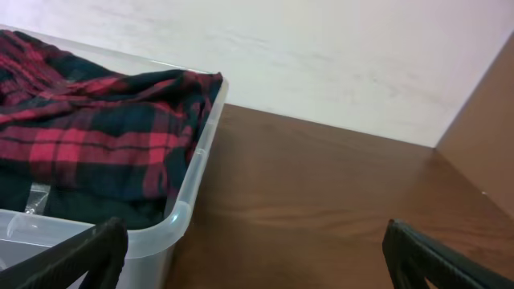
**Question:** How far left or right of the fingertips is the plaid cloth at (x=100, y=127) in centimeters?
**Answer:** It comes to 12.5 cm to the left.

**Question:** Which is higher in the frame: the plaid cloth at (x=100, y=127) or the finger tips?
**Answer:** In the frame, the plaid cloth at (x=100, y=127) appears higher than the finger tips.

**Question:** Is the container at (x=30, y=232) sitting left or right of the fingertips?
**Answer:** Left, I think.

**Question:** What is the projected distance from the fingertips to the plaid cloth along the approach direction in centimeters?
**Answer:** Something like 12.2 cm.

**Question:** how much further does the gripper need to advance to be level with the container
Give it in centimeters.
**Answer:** Around 1.8 cm to go.

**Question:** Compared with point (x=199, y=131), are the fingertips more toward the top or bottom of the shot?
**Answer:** The fingertips are nearer the bottom of the shot than point (x=199, y=131).

